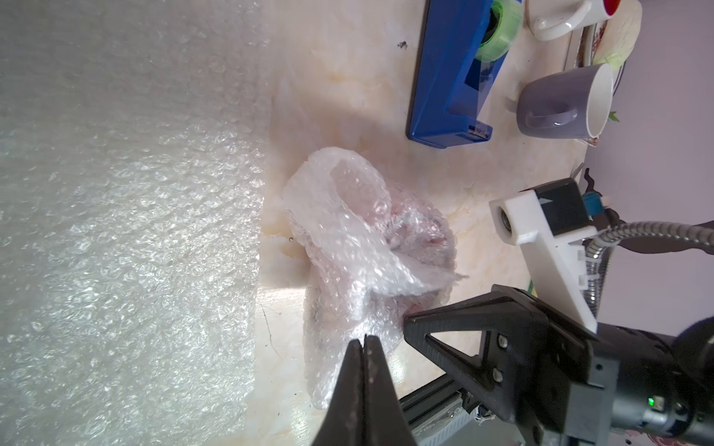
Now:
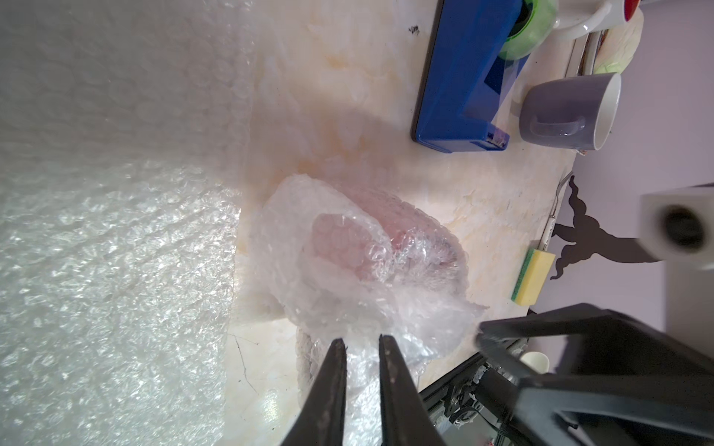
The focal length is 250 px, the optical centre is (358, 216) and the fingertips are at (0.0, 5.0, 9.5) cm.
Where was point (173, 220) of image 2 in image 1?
[214, 205]
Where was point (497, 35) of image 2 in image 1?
[470, 43]
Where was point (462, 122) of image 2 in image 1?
[447, 118]
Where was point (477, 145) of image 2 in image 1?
[463, 137]
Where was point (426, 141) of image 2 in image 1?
[420, 138]
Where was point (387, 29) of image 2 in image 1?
[378, 47]
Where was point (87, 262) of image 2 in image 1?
[157, 235]
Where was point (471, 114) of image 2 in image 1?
[455, 111]
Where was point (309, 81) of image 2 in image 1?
[314, 94]
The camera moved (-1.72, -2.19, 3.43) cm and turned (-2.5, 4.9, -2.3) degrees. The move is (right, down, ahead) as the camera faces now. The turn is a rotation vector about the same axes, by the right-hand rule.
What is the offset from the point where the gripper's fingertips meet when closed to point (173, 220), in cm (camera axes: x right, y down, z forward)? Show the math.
Same point in image 1: (214, 205)
Lens distortion: small
Without the rotation = (214, 205) rotated by (2.5, -4.9, 2.3) degrees = (184, 187)
Disparity in y = 187 - 220 = -33 px
Pixels from centre = 187 - 216 = -29 px
Depth = (focal length * move down - pixels from centre * move ahead) / disparity = (250 * (-2.19) - (-29) * 3.43) / (-33) = (-547.5 - (-99.47)) / (-33) = -448.03 / (-33) = 13.6 cm
Right of the camera = (x - centre x) * depth / focal length = (173 - 358) * 13.6 / 250 = -10.1 cm
Down from the camera = (y - centre y) * depth / focal length = (220 - 216) * 13.6 / 250 = 0.2 cm
From the fingertips = (right, down, depth) - fingertips = (-10.1, 0.2, 13.6) - (0.0, 5.0, 9.5) = (-10.1, -4.8, 4.1) cm
Would closing now pinch that exact spot? no
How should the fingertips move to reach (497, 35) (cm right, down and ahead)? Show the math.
Same point in image 1: (470, 43)
Lens distortion: small
Without the rotation = (470, 43) rotated by (2.5, -4.9, 2.3) degrees = (455, 37)
Disparity in x = 455 - 497 = -42 px
Pixels from centre = 455 - 358 = 97 px
Depth = (focal length * move right - pixels from centre * move ahead) / disparity = (250 * (-1.72) - 97 * 3.43) / (-42) = (-430 - 332.71) / (-42) = -762.71 / (-42) = 18.2 cm
Right of the camera ~ 10.1 cm
Down from the camera ~ -12.3 cm
From the fingertips = (right, down, depth) - fingertips = (10.1, -12.3, 18.2) - (0.0, 5.0, 9.5) = (10.1, -17.3, 8.7) cm
Would closing now pinch that exact spot? no
